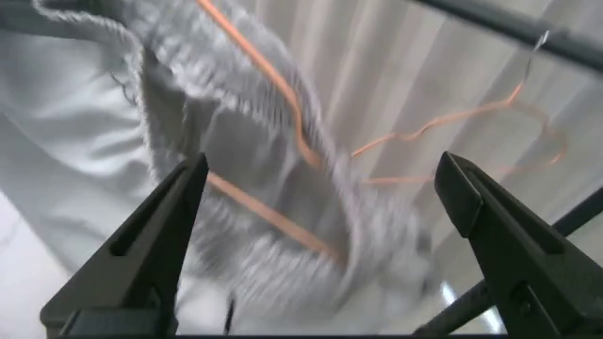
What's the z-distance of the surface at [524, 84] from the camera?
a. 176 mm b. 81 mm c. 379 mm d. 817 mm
d.

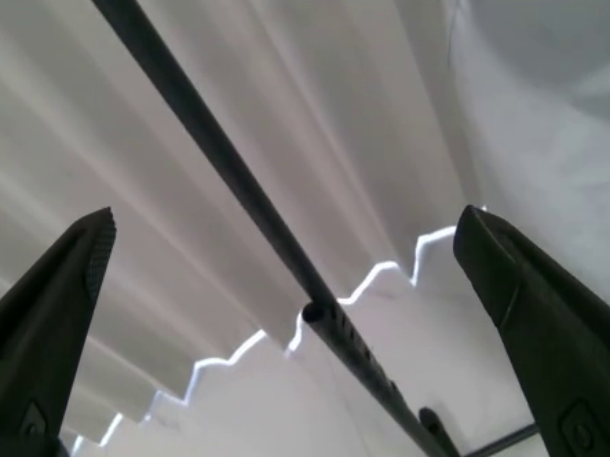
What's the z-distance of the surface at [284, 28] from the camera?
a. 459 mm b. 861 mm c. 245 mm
b.

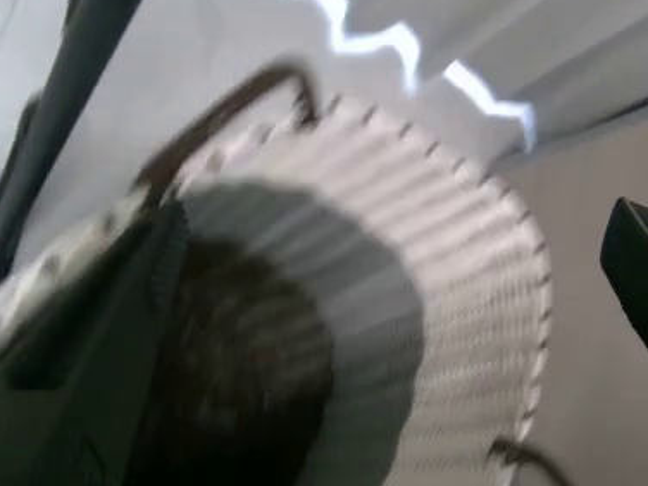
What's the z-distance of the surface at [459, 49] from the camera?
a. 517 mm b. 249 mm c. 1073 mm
c.

